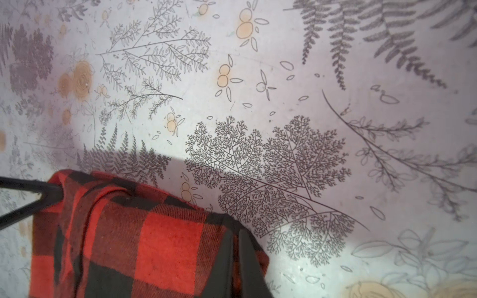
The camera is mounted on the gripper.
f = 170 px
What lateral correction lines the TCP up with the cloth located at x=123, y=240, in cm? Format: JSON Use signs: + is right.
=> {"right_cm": -8.7}
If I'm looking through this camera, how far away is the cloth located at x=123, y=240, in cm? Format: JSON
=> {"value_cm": 13.1}
